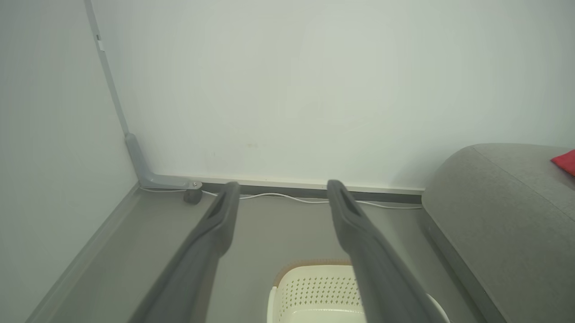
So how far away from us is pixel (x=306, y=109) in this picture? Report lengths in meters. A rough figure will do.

0.66 meters from the camera.

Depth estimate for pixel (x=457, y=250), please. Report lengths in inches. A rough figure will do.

Approximately 21 inches.

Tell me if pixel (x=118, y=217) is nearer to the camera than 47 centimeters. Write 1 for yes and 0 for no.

0

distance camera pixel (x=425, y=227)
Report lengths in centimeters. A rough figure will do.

About 72 centimeters from the camera.

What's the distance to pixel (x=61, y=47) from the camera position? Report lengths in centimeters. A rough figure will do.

Close to 42 centimeters.

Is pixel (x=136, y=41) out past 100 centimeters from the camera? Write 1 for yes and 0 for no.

0

